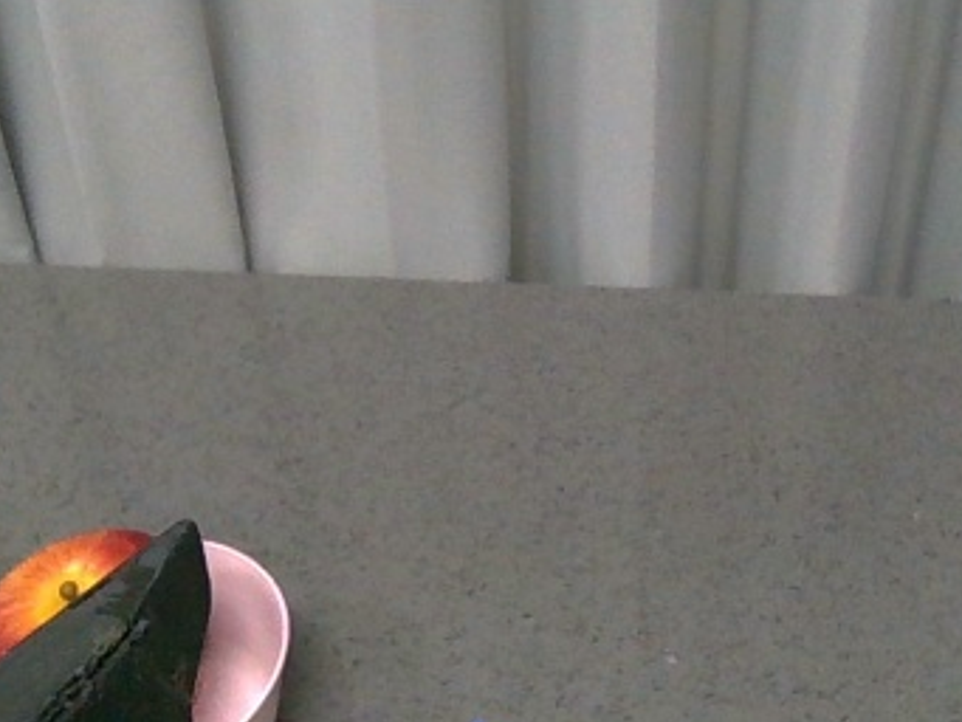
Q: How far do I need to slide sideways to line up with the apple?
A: 18.1 cm left, approximately.
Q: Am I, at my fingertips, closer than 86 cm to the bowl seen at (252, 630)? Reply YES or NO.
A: YES
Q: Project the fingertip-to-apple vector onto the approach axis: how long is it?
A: Approx. 21.0 cm.
